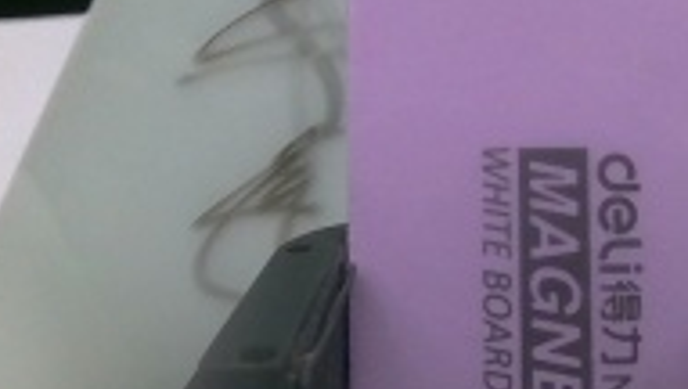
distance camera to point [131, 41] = 8.6 in
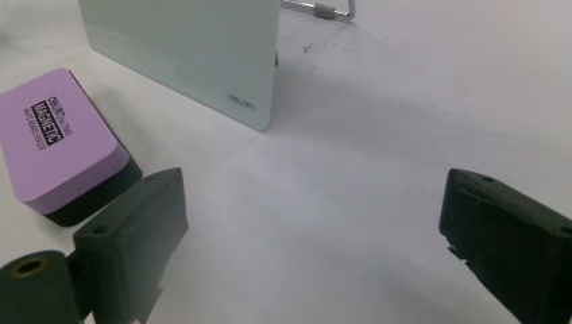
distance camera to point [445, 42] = 8.5 in
